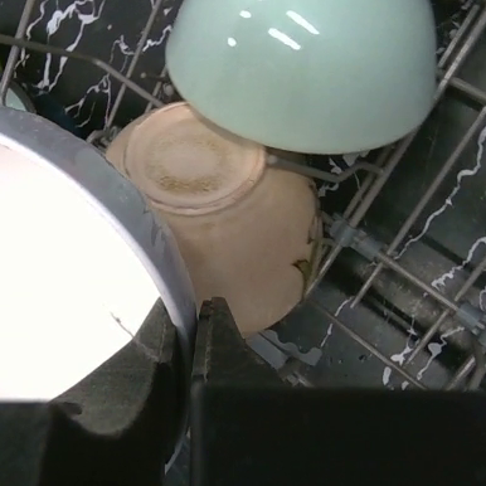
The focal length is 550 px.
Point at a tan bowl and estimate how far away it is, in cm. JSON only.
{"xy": [236, 207], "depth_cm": 21.0}
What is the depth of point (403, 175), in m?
0.304
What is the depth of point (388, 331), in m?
0.319
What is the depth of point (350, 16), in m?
0.193
